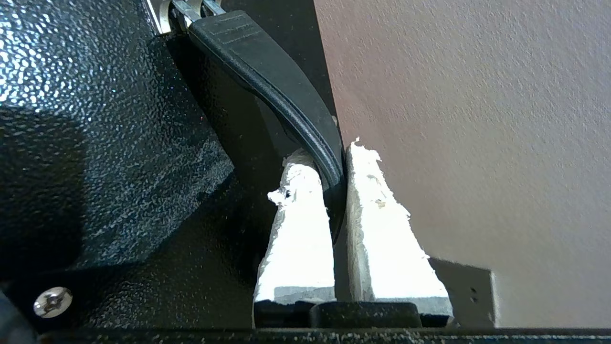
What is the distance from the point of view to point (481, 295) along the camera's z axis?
34.6 centimetres

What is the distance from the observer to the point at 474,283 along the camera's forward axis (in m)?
0.348

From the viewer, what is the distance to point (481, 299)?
0.345 metres
